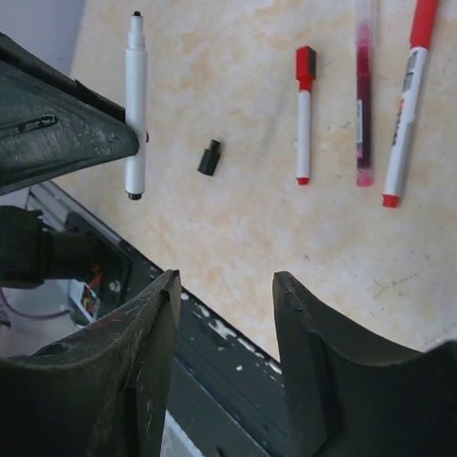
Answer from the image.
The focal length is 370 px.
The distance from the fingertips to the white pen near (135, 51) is 10.0 centimeters.
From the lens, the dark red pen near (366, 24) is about 26.1 centimeters away.
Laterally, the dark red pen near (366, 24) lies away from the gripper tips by 9.5 centimeters right.
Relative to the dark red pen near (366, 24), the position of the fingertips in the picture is lower.
